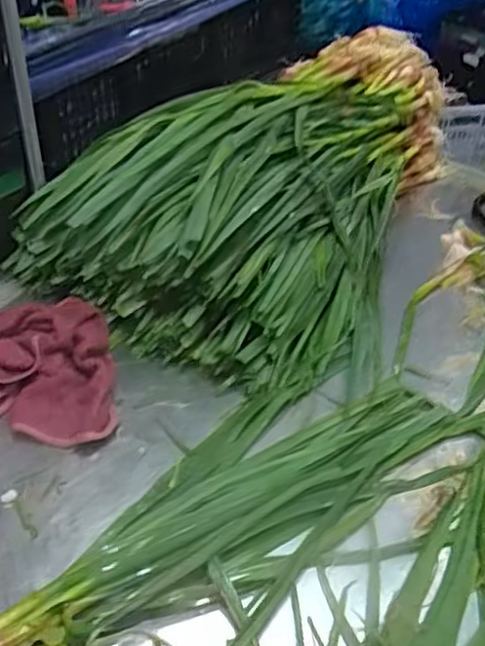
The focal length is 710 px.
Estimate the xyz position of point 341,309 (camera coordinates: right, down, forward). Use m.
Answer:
(0.114, -0.015, 0.845)

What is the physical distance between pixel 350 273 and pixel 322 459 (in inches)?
10.33

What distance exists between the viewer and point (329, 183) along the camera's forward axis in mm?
889

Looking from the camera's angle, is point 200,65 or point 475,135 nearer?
point 200,65

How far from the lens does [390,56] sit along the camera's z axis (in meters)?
1.107

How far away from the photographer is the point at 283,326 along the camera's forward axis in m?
0.768

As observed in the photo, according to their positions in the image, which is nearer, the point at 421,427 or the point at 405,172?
the point at 421,427

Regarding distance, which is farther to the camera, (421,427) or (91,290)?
(91,290)

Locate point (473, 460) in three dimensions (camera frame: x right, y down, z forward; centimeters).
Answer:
(23.1, 13.8, 71.7)

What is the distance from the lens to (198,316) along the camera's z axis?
78.1 cm

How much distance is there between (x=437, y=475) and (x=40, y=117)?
2.152ft

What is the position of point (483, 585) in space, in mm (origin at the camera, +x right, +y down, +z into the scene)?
(211, 230, 616)

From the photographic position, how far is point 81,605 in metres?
0.554

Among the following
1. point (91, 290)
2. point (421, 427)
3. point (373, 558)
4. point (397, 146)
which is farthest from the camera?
point (397, 146)

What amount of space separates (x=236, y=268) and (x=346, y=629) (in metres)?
0.373

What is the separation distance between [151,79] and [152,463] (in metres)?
0.628

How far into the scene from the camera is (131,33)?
962 millimetres

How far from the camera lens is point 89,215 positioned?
0.816 meters

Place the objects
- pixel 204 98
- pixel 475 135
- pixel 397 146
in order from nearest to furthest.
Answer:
pixel 204 98 < pixel 397 146 < pixel 475 135

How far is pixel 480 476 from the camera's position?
70.2cm

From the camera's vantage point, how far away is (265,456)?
2.260ft

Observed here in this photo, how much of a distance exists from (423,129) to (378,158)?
155mm

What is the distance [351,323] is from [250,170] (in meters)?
0.211
